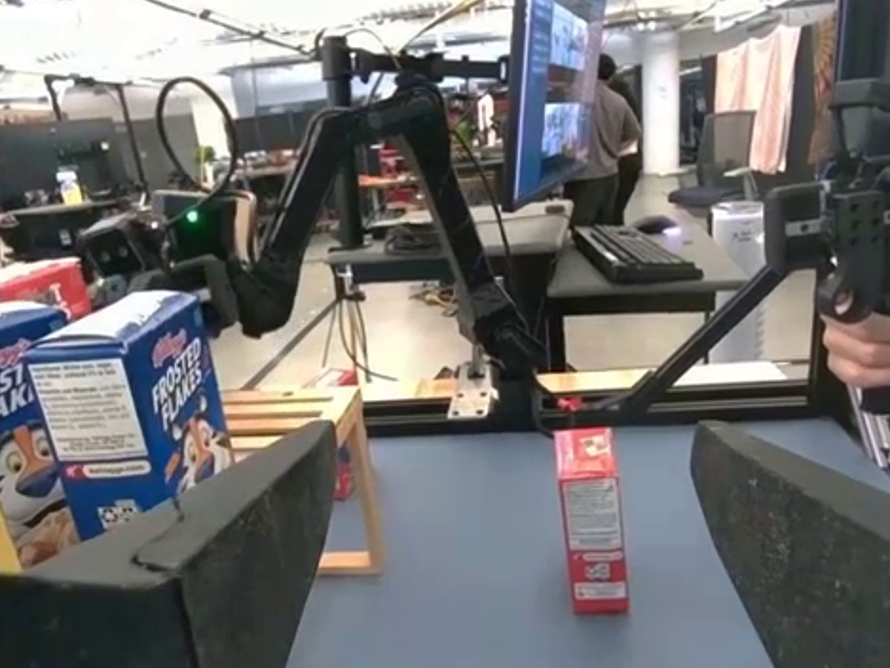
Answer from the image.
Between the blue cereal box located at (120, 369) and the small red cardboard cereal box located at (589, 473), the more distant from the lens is the small red cardboard cereal box.
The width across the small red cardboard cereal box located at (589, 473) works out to 3.9 centimetres.
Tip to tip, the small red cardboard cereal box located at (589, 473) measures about 13.3 centimetres.
